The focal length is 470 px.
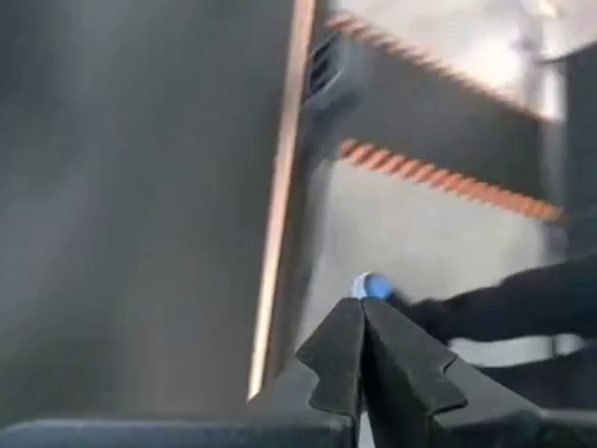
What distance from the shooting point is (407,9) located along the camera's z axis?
172.2 cm

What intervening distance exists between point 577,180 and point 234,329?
1.887m

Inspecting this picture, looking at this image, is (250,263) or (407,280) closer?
(250,263)

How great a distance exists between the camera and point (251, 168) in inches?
12.56

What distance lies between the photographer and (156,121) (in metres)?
0.295

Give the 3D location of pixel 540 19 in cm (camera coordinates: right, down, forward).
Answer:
(113.9, -96.0, 218.3)

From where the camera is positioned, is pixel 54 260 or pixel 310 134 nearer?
pixel 54 260

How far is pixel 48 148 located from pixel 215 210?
0.096m

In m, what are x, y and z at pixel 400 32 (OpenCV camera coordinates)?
(0.362, -0.675, 1.672)

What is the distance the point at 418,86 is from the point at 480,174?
39.5 cm

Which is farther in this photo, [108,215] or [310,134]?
[310,134]

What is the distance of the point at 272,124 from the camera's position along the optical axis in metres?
0.335

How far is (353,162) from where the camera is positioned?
1450mm

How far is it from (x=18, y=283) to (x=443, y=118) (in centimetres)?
163.8

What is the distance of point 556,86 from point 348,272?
1423 mm

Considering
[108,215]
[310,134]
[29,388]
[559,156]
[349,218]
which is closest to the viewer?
[29,388]

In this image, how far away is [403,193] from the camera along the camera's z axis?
152.1 cm

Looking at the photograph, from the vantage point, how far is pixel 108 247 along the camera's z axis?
26.4 cm

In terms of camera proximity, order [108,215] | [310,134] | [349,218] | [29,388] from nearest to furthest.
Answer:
[29,388] → [108,215] → [310,134] → [349,218]

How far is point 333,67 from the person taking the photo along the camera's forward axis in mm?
307

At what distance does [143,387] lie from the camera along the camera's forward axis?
254 millimetres

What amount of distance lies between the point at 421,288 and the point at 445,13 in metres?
1.095

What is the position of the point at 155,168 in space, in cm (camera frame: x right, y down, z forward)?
(-8.5, -3.3, 28.8)
